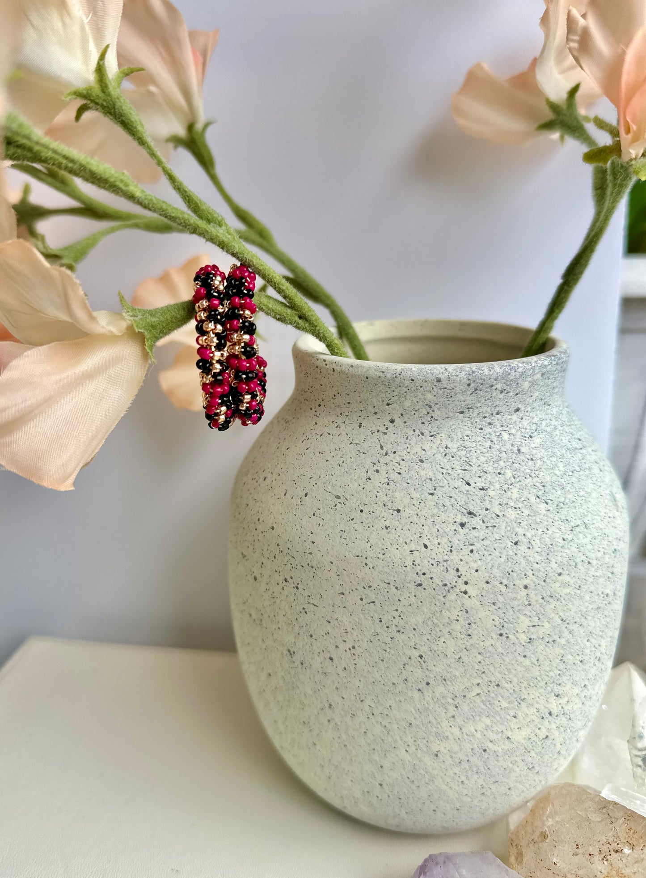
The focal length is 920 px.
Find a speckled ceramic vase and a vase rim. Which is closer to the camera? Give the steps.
Speckled ceramic vase: at (427, 573), depth: about 25.8 cm
Vase rim: at (438, 331), depth: about 33.7 cm
Depths: 25.8 < 33.7
Closer to the camera: speckled ceramic vase
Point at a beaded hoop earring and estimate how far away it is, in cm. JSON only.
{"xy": [228, 347], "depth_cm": 25.6}
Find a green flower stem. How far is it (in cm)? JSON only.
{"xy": [183, 220], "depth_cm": 24.8}
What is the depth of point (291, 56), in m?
0.365
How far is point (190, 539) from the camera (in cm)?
43.2
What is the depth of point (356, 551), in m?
0.262
